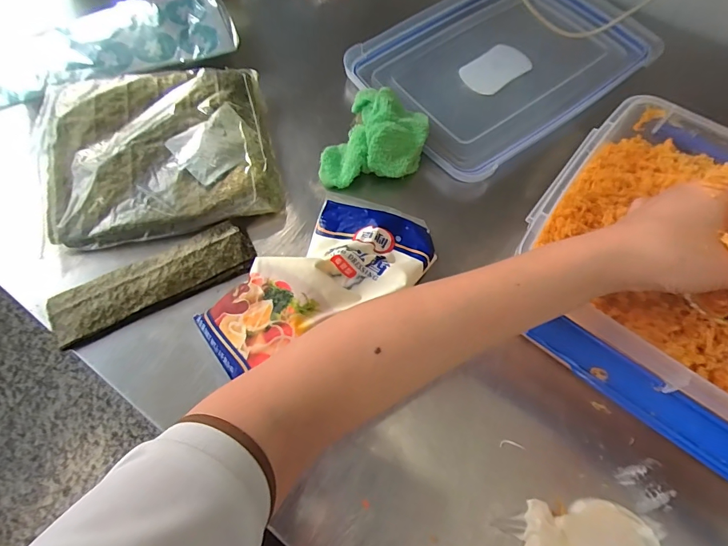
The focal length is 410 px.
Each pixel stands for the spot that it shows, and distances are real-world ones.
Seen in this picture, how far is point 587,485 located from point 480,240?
0.242 metres

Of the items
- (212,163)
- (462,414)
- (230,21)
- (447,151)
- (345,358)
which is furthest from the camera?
(230,21)

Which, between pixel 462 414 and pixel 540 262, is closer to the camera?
pixel 540 262

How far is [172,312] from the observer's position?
0.396 m

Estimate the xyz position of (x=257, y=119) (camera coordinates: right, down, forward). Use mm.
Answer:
(-124, -180, 474)

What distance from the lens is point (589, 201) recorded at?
34.5 centimetres

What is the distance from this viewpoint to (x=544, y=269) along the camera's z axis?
24.2 cm

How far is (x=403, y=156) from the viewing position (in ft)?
1.448

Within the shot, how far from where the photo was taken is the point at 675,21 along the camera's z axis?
0.646m

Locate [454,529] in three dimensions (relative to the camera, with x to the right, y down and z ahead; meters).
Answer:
(0.072, 0.204, 0.323)

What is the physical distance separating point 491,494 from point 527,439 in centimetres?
5.5

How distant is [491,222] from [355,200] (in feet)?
0.506

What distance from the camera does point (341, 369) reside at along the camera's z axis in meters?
0.222

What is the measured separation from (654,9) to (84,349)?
934 mm

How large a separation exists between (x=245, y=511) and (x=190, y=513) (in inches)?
0.98

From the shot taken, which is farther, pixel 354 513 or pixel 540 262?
pixel 354 513

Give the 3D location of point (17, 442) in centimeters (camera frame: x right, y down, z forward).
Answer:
(-105.2, 51.6, 123.3)

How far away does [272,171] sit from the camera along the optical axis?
1.476 ft

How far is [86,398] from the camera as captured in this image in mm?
1241

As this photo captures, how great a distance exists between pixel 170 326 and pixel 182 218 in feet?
0.364

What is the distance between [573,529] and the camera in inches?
12.16

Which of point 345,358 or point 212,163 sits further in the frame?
point 212,163

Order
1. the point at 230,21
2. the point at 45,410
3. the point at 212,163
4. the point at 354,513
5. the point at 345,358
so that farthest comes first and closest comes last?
1. the point at 45,410
2. the point at 230,21
3. the point at 212,163
4. the point at 354,513
5. the point at 345,358
